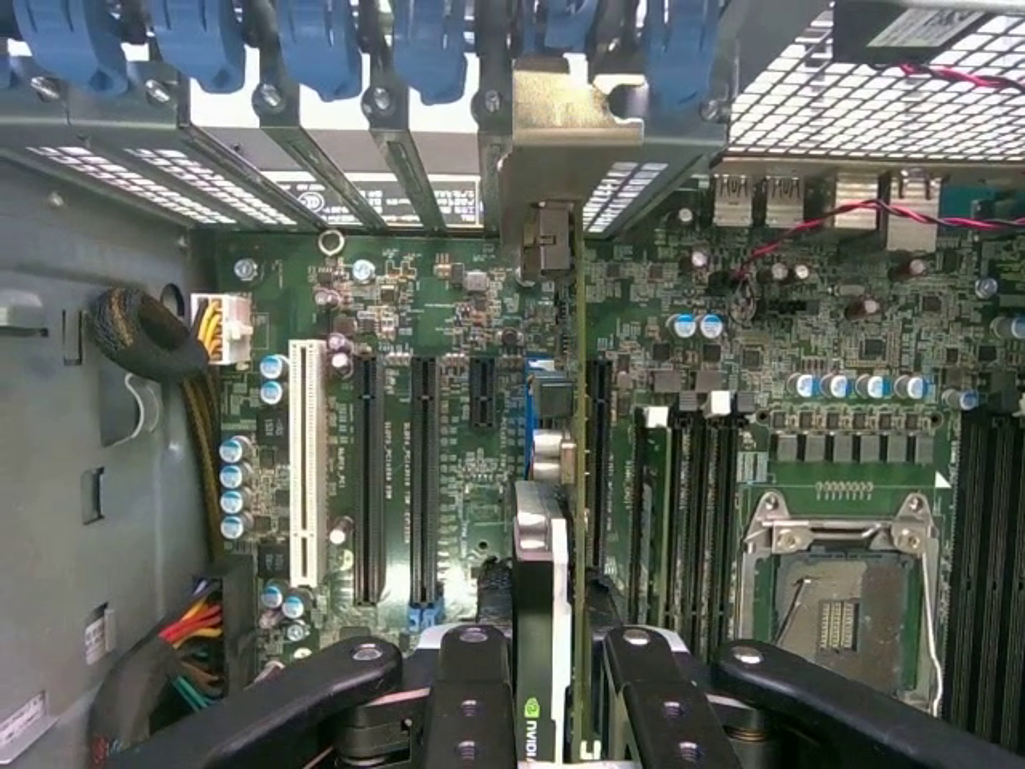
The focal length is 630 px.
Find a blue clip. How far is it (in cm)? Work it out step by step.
Pixel: (319, 40)
Edges: (283, 54), (358, 42)
Size in pixels = sqrt((358 - 283)**2 + (54 - 42)**2) = 76 px
True size ~ 1.3 cm
Depth = focal length * true size / size in pixels = 630 * 1.3 / 76 = 10.8 cm
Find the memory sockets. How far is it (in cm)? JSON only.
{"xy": [687, 483], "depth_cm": 23.2}
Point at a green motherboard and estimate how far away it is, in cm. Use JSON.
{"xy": [466, 319], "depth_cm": 22.8}
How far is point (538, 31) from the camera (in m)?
0.110
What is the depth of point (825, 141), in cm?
17.8
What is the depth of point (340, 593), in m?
0.232
